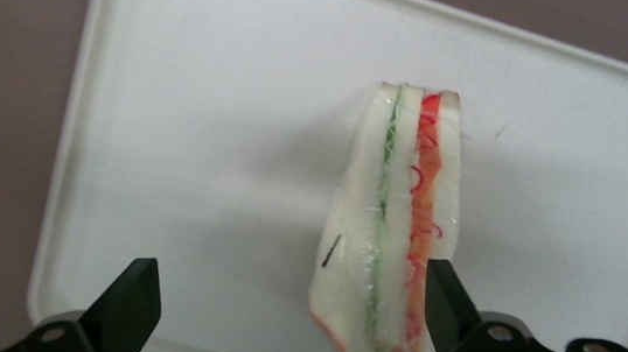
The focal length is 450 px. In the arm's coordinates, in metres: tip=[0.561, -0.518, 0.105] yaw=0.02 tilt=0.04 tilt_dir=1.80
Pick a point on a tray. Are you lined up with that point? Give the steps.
Tray: pixel (187, 127)
Where the gripper would land: (310, 185)
Error right in the image ≈ -0.072 m
Error up in the image ≈ 0.035 m
Image right, in the arm's axes = (cos(yaw), sin(yaw)) = (cos(0.02), sin(0.02)) = (1.000, 0.020)
Image up, in the arm's axes = (-sin(yaw), cos(yaw)) = (-0.020, 1.000)
Move = error right * image right + error up * image up = -0.072 * (1.000, 0.020) + 0.035 * (-0.020, 1.000) = (-0.073, 0.034) m
New position = tip + move = (0.561, -0.518) + (-0.073, 0.034) = (0.488, -0.484) m
Distance to move = sqrt((-0.073)^2 + 0.034^2) = 0.081 m
Lined up (within 0.02 m)? 0.081 >= 0.02, so no
